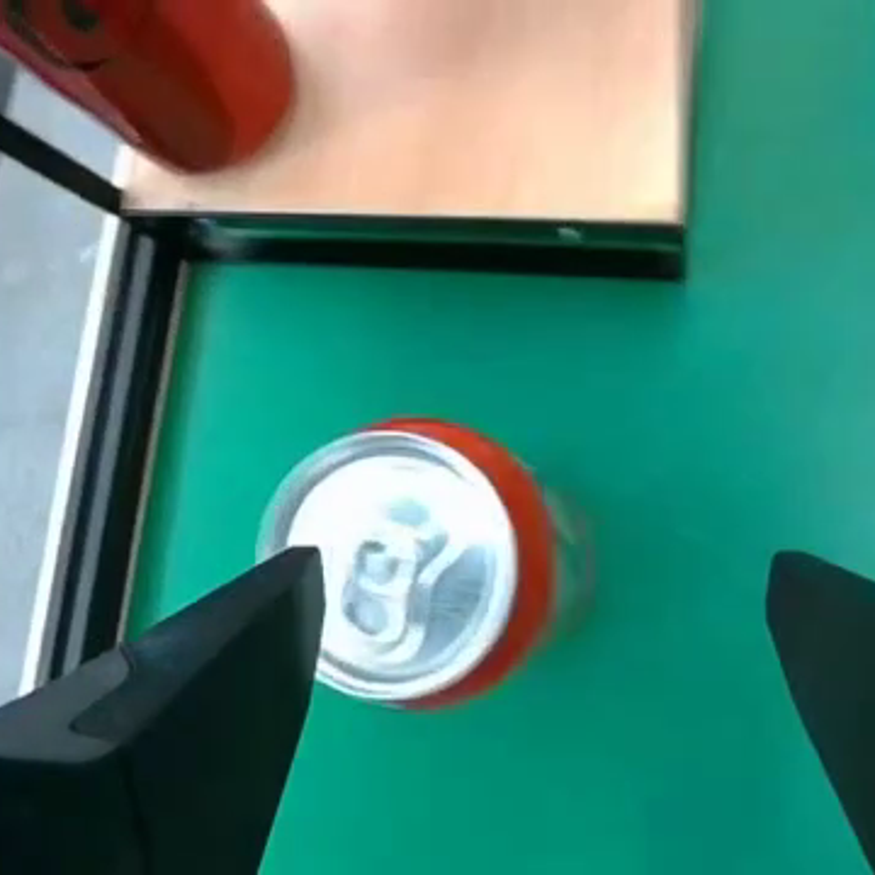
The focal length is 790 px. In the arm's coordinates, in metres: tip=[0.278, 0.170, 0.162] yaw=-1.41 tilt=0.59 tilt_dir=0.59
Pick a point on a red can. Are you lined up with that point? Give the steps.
Red can: pixel (173, 64)
Spot straight below the gripper: (642, 587)
Gap right in the picture ≈ -0.114 m
Gap up in the picture ≈ 0.143 m
Picture right, in the arm's axes = (cos(yaw), sin(yaw)) = (cos(-1.41), sin(-1.41)) = (0.160, -0.987)
Picture up, in the arm's axes = (-sin(yaw), cos(yaw)) = (0.987, 0.160)
Move = gap right × picture right + gap up × picture up = -0.114 × (0.160, -0.987) + 0.143 × (0.987, 0.160) = (0.123, 0.135) m
Goal = tip + move = (0.278, 0.170) + (0.123, 0.135) = (0.401, 0.305) m
Distance to move = √(0.123² + 0.135²) = 0.183 m
Lined up (within 0.02 m)? 0.183 ≥ 0.02, so no
